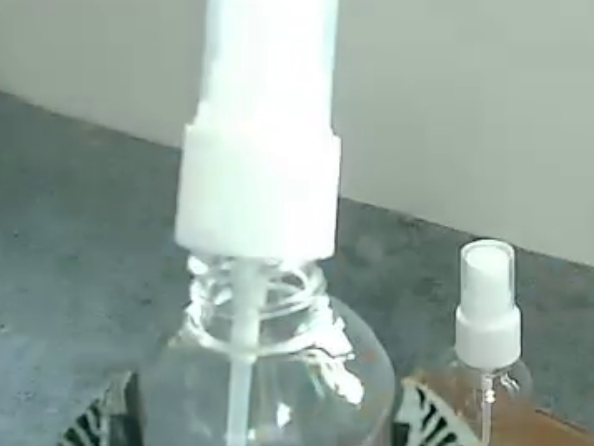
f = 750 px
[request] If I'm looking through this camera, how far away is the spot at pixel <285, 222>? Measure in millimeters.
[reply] It's 95 mm away.
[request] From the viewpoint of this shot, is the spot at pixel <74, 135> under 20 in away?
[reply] no
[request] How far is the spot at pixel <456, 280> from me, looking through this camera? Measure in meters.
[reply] I'd estimate 0.458 m.
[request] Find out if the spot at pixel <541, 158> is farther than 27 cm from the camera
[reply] yes
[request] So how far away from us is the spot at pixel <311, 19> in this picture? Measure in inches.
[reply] Maybe 3.8 in.
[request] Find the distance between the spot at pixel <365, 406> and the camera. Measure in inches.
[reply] I'd say 4.2 in.
